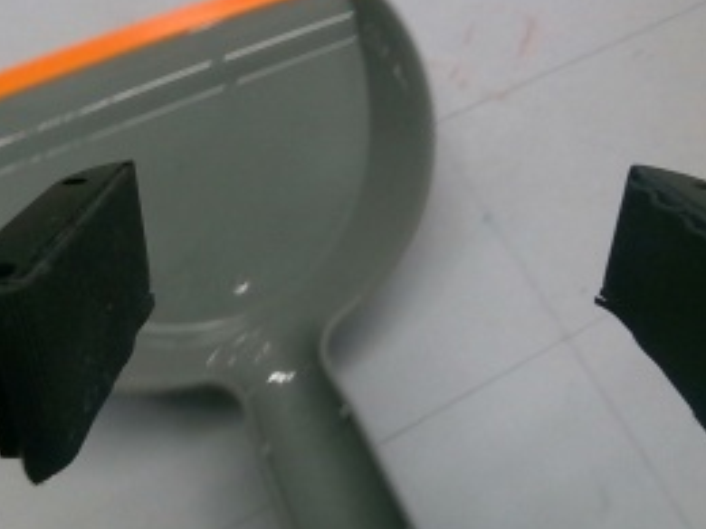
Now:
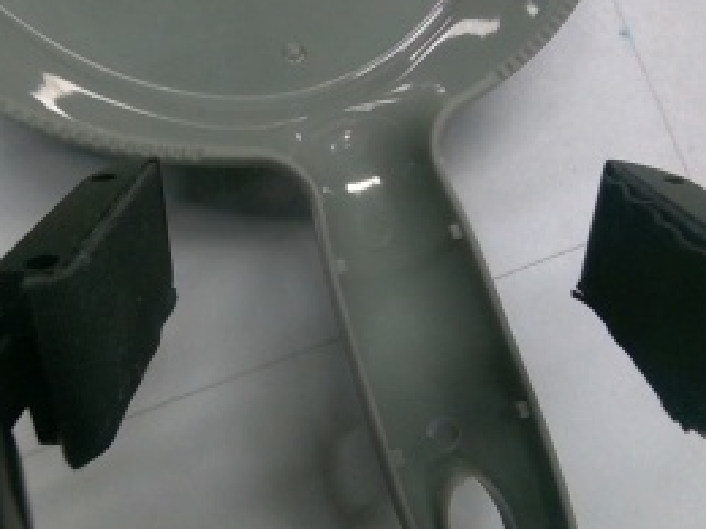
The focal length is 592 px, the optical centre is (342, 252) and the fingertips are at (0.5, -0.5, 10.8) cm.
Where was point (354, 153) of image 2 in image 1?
[273, 358]
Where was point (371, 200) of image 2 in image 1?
[291, 389]
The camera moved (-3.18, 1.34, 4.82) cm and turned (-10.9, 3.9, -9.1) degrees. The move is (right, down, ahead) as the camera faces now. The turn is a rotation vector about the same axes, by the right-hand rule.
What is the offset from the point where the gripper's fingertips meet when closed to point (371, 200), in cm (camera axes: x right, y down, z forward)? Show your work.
Match in image 1: (291, 389)
Lens distortion: small
Corrected for the turn = (291, 389) rotated by (10.9, -3.9, 9.1) degrees = (240, 262)
Shift in x = 240 - 371 = -131 px
Pixels from centre = 240 - 342 = -102 px
Depth = (focal length · move right - pixels from centre · move ahead) / shift = (592 · (-3.18) - (-102) · 4.82) / (-131) = (-1882.56 - (-491.64)) / (-131) = -1390.92 / (-131) = 10.6 cm
Right of the camera = (x - centre x) · depth / focal length = (371 - 342) · 10.6 / 592 = 0.5 cm
Down from the camera = (y - centre y) · depth / focal length = (200 - 252) · 10.6 / 592 = -0.9 cm
Offset = (right, down, depth) - fingertips = (0.5, -0.9, 10.6) - (0.5, -0.5, 10.8) = (0.0, -0.4, -0.2) cm
Would closing now pinch that exact spot? yes
